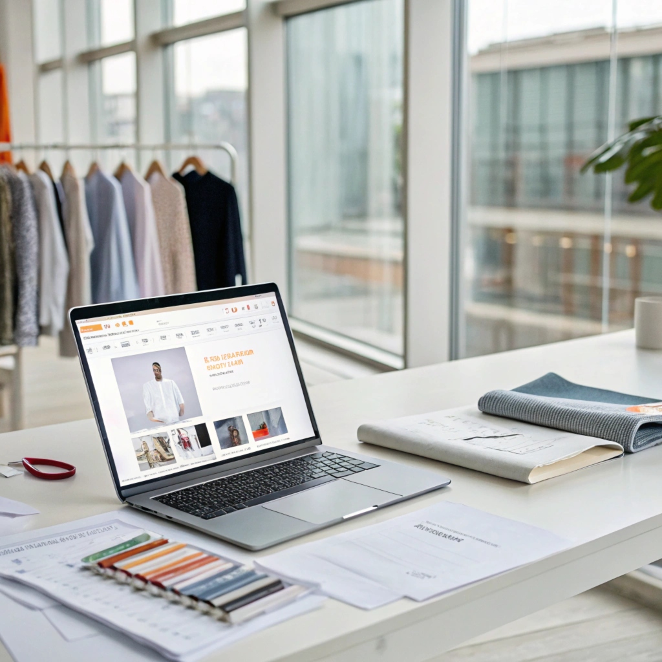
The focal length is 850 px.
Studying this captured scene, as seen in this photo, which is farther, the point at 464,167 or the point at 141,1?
the point at 141,1

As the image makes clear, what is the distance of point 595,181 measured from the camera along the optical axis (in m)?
2.84

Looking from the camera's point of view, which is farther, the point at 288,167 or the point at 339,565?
the point at 288,167

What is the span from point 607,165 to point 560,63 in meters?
0.90

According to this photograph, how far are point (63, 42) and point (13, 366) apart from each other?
12.6 feet

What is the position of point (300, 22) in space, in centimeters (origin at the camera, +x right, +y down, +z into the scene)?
(-14, -147, 403)

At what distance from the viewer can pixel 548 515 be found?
3.14 ft

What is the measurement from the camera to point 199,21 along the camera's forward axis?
14.9 ft

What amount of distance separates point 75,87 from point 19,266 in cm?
387

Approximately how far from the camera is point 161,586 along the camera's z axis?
2.48ft

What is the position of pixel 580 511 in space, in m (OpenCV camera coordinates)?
(0.28, 0.21, 0.97)

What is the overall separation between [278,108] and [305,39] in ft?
1.18

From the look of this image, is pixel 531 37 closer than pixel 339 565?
No

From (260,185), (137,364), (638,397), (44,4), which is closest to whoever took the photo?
(137,364)

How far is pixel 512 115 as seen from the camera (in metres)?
3.05

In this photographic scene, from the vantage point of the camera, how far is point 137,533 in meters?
0.92

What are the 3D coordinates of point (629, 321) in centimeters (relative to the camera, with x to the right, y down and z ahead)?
(99, -3, 282)

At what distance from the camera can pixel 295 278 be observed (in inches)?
172

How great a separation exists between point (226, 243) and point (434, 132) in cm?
88

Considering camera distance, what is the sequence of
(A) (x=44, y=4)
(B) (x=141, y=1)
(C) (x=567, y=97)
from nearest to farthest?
(C) (x=567, y=97)
(B) (x=141, y=1)
(A) (x=44, y=4)

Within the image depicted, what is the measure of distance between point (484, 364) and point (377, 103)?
6.97 feet

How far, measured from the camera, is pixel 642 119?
2037 mm

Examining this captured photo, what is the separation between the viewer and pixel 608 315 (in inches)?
113
